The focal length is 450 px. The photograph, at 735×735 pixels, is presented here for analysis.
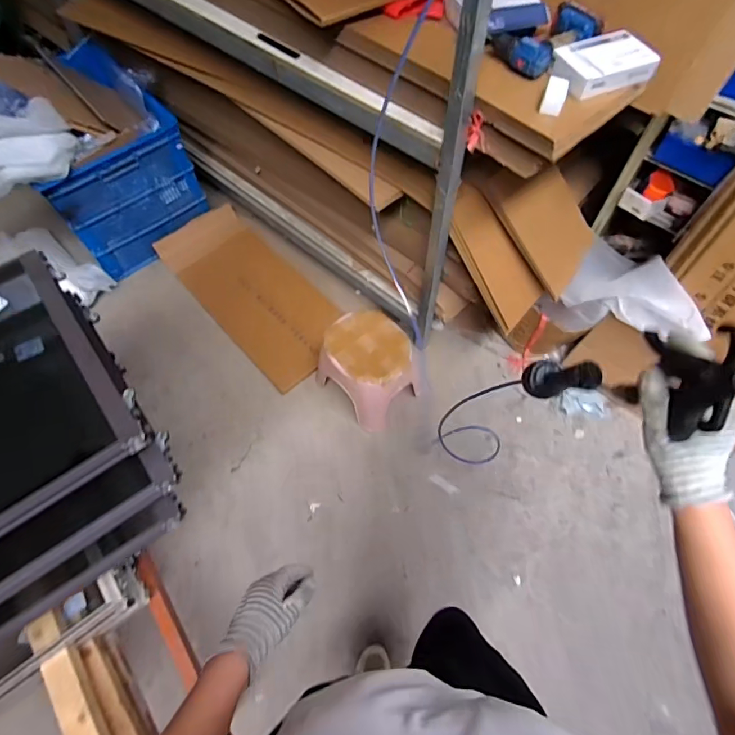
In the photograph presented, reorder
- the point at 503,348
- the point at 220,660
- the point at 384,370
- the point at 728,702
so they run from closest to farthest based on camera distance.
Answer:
1. the point at 728,702
2. the point at 220,660
3. the point at 384,370
4. the point at 503,348

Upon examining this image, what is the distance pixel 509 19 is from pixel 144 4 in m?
1.42

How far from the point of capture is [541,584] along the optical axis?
134.2 cm

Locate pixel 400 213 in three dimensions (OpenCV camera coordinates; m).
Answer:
(0.109, -0.507, 1.480)

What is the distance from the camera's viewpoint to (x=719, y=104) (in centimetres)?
119.1

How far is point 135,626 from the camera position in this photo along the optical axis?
1.39m

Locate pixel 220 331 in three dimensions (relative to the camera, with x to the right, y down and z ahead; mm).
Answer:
(-582, -141, 1771)

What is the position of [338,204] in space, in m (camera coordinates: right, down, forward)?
(-0.108, -0.598, 1.655)

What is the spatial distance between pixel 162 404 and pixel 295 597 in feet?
4.25

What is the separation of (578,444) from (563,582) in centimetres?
46.0

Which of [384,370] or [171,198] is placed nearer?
[384,370]

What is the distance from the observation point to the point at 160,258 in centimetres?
202.9

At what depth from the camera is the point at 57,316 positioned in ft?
2.65

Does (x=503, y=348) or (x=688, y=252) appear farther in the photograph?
(x=503, y=348)

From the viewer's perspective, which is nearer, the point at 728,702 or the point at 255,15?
the point at 728,702

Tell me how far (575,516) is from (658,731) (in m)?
0.58

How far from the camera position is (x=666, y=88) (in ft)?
3.55

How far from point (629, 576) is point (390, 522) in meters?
0.74

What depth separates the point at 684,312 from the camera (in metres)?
1.27

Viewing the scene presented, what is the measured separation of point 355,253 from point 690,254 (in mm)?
1079

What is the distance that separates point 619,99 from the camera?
1023mm

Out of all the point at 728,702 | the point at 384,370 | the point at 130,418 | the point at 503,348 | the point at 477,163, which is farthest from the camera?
the point at 503,348

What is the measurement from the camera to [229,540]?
147.1cm
